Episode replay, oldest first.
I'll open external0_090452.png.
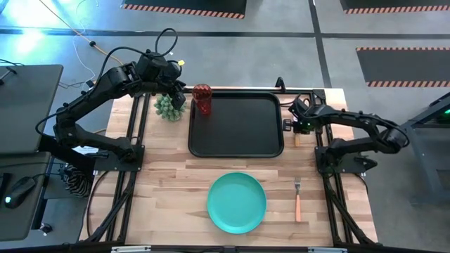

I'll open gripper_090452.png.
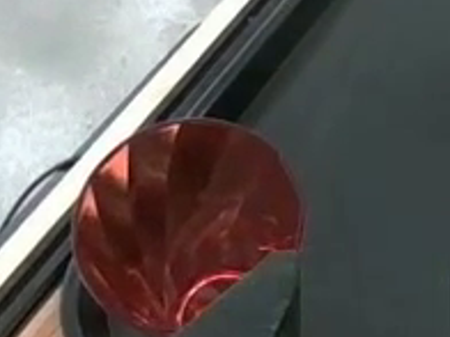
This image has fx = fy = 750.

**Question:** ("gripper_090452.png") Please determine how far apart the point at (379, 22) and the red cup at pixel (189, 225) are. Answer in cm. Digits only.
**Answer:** 24.4

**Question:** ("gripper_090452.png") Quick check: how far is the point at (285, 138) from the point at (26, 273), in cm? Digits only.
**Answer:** 17.5

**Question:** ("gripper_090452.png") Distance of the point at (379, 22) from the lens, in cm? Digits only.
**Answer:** 51.6

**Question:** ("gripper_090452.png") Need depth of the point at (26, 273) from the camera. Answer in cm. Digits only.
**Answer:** 43.9

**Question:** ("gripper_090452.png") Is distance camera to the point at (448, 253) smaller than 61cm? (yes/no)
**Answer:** Yes.

